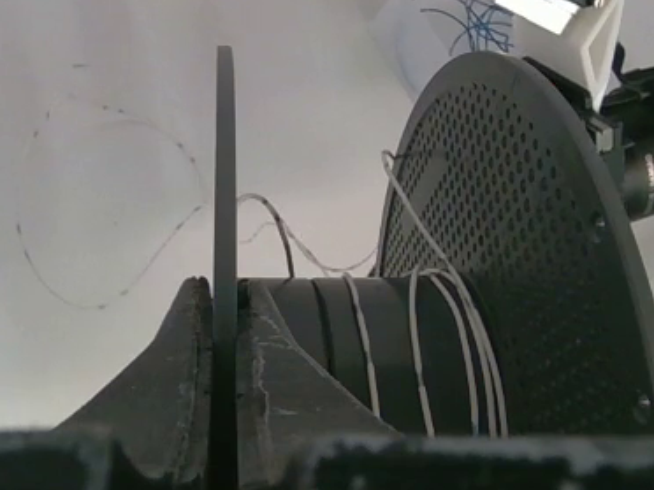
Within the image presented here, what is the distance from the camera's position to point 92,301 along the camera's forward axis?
1.463 ft

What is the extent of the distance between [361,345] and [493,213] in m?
0.043

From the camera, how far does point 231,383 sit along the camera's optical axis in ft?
0.306

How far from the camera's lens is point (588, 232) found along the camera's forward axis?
141 millimetres

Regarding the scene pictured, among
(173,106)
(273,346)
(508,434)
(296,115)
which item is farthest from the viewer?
(296,115)

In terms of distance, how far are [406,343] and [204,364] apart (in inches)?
3.39

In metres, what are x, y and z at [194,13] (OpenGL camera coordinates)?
(-0.099, 0.172, -0.544)

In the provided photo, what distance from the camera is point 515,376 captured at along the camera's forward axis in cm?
16.6

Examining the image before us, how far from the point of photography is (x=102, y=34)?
50.6 cm

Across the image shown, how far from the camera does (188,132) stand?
510 millimetres

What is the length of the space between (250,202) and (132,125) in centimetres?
9.5

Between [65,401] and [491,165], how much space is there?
321 mm

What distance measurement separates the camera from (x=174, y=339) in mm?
108

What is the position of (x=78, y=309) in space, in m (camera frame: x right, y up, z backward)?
(-0.149, -0.039, -0.440)

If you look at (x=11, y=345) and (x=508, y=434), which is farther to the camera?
(x=11, y=345)

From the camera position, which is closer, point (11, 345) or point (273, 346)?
point (273, 346)

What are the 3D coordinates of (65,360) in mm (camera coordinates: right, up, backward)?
(-152, -68, -428)

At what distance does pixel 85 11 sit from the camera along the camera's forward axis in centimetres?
50.5

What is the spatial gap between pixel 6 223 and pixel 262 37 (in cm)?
23.9

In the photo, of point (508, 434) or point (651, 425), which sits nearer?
point (651, 425)

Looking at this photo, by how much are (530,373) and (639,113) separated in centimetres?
19.8

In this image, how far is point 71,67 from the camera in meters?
0.487

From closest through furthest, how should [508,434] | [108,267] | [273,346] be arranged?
[273,346], [508,434], [108,267]
